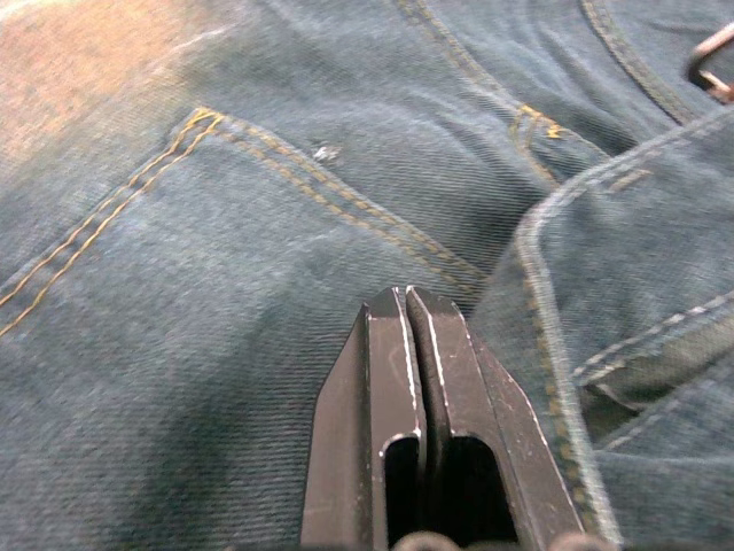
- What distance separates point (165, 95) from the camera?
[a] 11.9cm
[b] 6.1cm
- [a]
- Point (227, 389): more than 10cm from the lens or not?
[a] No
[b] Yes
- [a]
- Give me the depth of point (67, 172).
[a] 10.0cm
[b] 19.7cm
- [a]
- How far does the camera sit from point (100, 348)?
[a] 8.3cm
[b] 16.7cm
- [a]
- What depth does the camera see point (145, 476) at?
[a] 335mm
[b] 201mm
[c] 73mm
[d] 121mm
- [c]
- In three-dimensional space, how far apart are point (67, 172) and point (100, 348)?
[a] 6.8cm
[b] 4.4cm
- [b]
